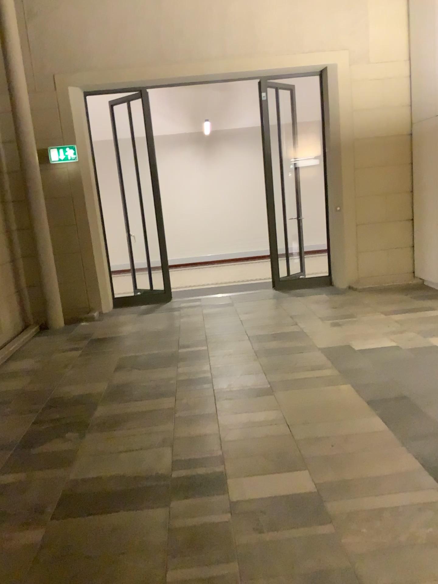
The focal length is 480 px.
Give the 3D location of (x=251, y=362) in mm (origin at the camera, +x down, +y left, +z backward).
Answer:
(701, -300, -4406)

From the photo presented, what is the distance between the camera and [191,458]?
2.89 meters

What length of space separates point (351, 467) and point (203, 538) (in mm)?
924

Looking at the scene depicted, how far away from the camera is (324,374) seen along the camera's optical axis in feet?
13.1

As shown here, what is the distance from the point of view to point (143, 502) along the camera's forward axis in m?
2.50

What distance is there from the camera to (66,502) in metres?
2.56

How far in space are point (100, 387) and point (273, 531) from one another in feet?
7.51

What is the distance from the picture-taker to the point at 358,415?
3.24 meters

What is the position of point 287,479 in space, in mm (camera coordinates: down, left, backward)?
(1035, -371, -2592)

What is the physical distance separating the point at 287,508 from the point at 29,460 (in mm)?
1655

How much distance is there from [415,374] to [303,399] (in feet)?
3.14

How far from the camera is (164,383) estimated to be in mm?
4090

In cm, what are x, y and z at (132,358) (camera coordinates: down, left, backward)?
(71, 84, -477)

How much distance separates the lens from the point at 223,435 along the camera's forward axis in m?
3.13

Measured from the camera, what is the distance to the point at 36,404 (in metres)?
3.91

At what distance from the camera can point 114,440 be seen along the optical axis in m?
3.18

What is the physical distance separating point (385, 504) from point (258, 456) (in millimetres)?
781
